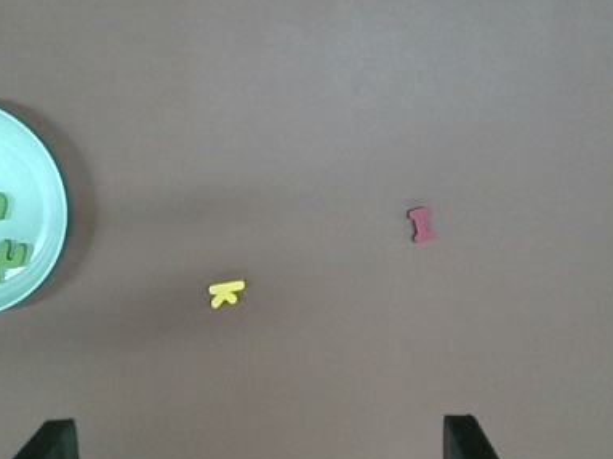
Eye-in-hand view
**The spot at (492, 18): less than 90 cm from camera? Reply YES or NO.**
YES

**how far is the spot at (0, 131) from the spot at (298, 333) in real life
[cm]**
approx. 33.0 cm

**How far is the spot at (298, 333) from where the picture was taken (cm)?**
approx. 60.4 cm

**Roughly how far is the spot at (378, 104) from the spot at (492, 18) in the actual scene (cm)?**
approx. 13.1 cm

